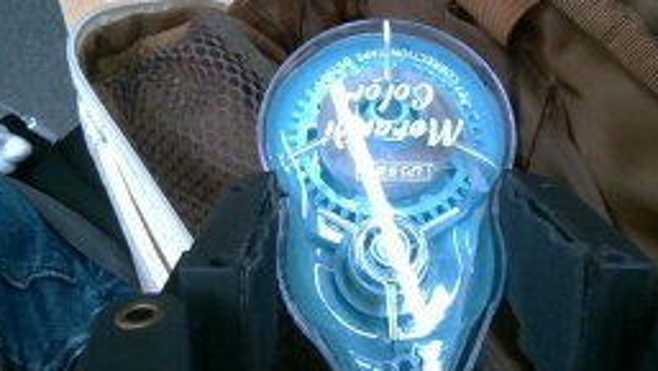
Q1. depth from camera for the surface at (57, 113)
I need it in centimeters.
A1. about 123 cm

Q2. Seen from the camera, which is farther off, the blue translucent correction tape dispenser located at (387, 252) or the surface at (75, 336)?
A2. the surface at (75, 336)

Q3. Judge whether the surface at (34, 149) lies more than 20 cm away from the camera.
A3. yep

